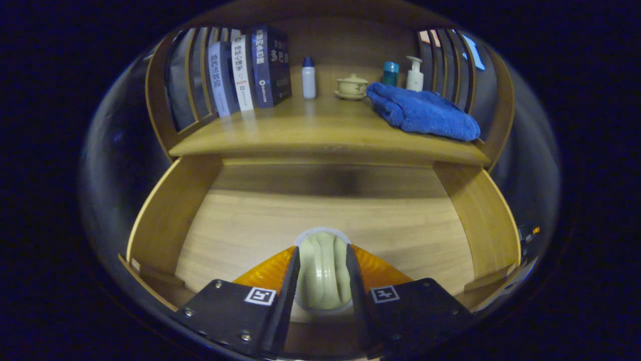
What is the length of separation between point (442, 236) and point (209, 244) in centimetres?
38.5

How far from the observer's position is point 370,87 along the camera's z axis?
268mm

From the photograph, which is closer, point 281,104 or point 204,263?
point 204,263

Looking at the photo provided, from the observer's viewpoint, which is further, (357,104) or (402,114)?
(357,104)

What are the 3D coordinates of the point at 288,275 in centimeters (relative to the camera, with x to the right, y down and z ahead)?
(-2.4, 6.5, 9.0)

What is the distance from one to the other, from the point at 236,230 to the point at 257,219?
4.1 centimetres

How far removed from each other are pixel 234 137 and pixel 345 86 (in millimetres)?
278

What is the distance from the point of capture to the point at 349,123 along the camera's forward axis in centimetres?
21.5

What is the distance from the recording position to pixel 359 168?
0.329 meters

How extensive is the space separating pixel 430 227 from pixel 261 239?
27.0cm

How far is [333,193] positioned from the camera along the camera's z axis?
0.283 meters

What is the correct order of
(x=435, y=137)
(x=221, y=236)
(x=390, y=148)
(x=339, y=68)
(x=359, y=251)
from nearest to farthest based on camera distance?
(x=359, y=251), (x=390, y=148), (x=435, y=137), (x=221, y=236), (x=339, y=68)

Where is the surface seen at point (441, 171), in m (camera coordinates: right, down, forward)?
(0.258, -0.040, 0.295)

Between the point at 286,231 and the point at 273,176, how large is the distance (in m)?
0.140

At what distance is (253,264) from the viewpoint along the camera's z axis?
0.189 metres

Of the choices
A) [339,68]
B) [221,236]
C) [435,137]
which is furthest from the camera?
[339,68]

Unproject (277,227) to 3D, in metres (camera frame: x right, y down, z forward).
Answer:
(-0.072, 0.070, 0.237)

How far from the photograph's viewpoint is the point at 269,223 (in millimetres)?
241

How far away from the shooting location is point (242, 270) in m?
0.180

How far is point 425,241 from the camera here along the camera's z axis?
206mm

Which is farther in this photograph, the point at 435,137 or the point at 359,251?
the point at 435,137

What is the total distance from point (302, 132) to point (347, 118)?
87mm

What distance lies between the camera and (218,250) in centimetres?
20.0
